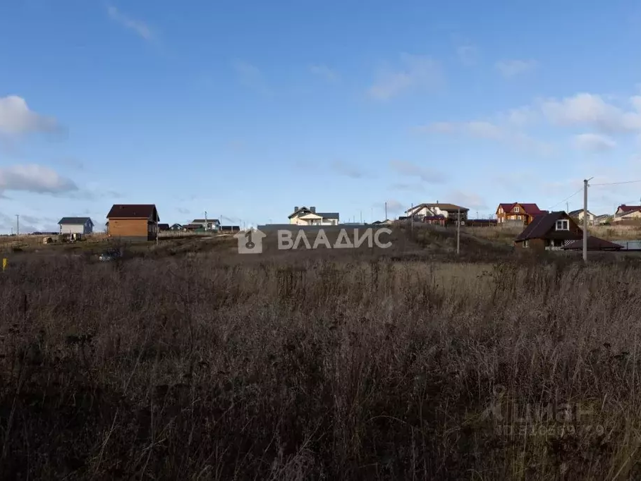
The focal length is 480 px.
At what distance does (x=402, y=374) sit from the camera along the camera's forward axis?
401cm

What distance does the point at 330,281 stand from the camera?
28.2 feet

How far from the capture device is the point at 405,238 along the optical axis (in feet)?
167

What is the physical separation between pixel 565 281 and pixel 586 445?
6.34m

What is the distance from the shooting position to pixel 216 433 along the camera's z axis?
286 centimetres

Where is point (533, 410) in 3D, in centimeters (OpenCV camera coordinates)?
(151, 120, 345)

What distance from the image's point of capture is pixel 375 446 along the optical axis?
2982 mm

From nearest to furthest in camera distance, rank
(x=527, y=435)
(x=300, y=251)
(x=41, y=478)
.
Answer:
(x=41, y=478)
(x=527, y=435)
(x=300, y=251)

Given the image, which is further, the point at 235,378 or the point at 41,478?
the point at 235,378

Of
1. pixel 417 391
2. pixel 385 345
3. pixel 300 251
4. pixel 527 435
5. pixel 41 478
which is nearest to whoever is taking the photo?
pixel 41 478

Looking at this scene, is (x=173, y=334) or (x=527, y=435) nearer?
(x=527, y=435)

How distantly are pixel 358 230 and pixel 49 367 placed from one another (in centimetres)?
5180

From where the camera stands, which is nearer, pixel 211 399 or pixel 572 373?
pixel 211 399

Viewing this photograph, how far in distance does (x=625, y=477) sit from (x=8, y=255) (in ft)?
79.4

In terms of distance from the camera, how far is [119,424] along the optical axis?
2747 millimetres

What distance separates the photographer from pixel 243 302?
7501mm

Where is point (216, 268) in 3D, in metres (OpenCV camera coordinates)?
(-2.17, 0.58, 9.99)

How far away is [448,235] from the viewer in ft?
182

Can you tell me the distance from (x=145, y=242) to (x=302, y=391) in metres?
62.1

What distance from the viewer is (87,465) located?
93.5 inches

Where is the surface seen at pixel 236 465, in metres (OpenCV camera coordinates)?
(-0.45, 1.19, 2.56)

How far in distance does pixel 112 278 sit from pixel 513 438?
735 cm

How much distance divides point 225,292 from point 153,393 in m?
4.85
